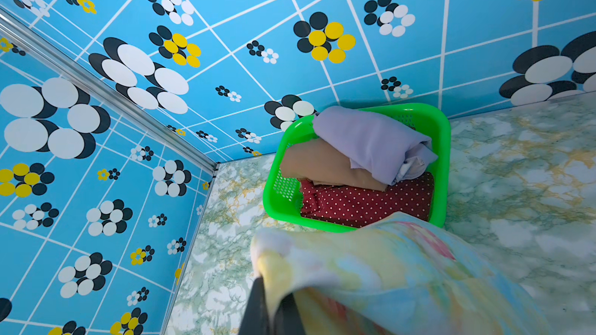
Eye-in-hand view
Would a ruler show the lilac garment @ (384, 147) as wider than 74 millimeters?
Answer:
Yes.
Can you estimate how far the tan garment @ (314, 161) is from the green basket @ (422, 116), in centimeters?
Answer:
22.3
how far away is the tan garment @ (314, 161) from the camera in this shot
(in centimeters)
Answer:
56.0
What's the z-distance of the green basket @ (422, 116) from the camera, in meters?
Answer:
0.491
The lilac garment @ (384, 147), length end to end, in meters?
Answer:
0.232
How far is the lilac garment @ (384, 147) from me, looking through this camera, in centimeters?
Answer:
43.9
